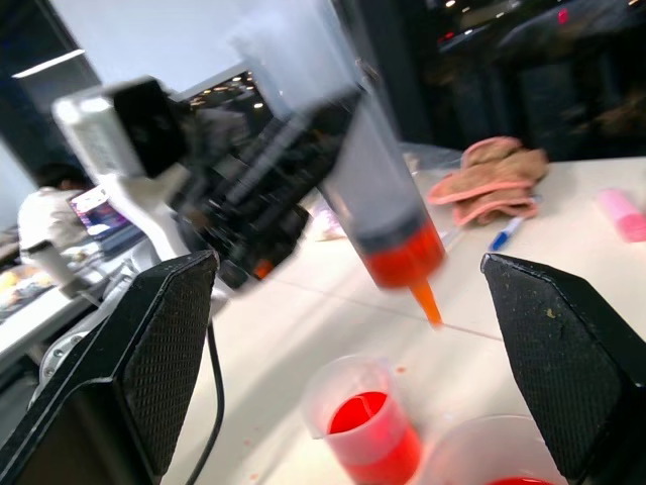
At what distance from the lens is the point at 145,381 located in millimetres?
63

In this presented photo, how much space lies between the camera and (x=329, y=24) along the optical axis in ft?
0.469

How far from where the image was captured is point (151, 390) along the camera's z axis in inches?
2.57

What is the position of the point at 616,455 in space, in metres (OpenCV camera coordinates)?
(0.047, 0.034, 0.061)

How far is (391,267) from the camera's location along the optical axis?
0.175m

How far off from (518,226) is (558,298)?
0.546 meters

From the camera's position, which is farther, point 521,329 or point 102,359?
point 521,329

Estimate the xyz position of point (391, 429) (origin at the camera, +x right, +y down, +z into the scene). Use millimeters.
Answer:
(58, 145, 301)

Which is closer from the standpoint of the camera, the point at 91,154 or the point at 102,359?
the point at 102,359

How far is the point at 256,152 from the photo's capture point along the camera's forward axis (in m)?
0.150

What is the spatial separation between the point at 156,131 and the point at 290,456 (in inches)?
12.95

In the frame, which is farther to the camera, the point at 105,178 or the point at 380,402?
the point at 380,402

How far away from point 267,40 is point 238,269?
8.7cm

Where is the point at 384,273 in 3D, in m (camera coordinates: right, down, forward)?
(0.031, 0.015, 0.179)

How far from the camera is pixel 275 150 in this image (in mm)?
145

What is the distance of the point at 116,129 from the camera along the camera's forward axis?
16.8cm

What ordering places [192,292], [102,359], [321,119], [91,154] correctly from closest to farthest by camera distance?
[102,359]
[192,292]
[321,119]
[91,154]

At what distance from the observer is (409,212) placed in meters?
0.166

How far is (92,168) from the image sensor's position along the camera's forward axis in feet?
0.591

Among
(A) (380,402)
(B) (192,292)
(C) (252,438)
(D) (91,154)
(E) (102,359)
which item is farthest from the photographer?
(C) (252,438)

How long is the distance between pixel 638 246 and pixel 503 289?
463 mm

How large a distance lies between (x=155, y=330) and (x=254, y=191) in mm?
91

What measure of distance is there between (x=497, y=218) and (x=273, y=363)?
1.275 feet
